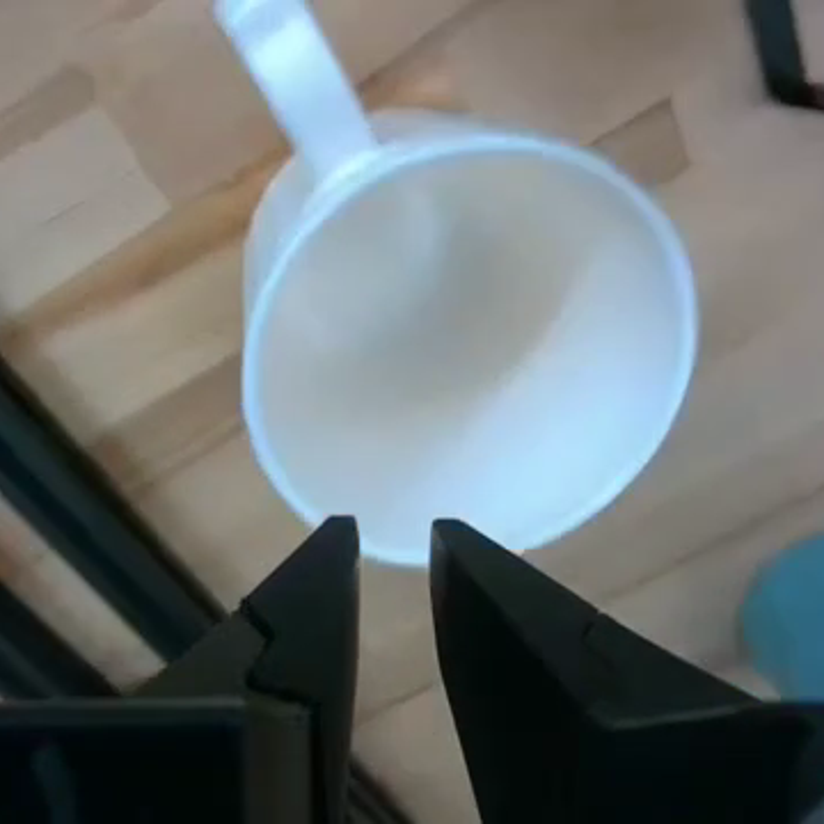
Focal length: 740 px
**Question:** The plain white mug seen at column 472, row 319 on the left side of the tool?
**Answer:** no

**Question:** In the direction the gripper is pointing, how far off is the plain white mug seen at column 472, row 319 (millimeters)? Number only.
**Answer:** 116

